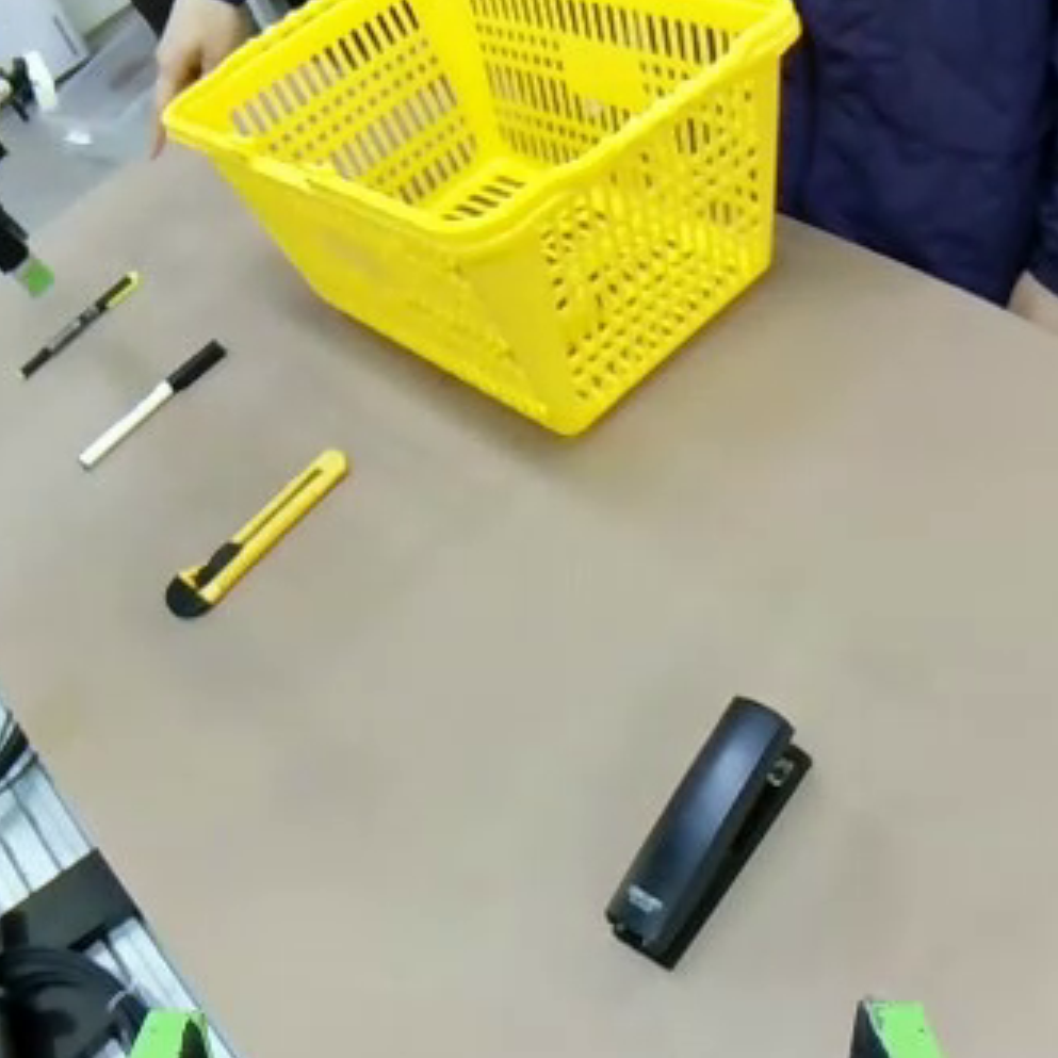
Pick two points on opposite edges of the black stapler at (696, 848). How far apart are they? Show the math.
Actual size ≈ 11.7 cm
Edge pixels: (633, 948), (782, 716)
Apparent size = √((782 - 633)² + (948 - 716)²) = 276 px
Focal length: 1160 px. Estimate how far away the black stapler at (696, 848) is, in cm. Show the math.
Distance = focal length × actual size / apparent size = 1160 × 11.7 / 276 = 49.2 cm
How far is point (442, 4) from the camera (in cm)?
75.0
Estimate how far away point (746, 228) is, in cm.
64.8
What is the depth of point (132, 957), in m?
0.746
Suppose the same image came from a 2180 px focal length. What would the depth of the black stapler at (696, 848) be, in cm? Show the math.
Distance = focal length × actual size / apparent size = 2180 × 11.7 / 276 = 92.4 cm
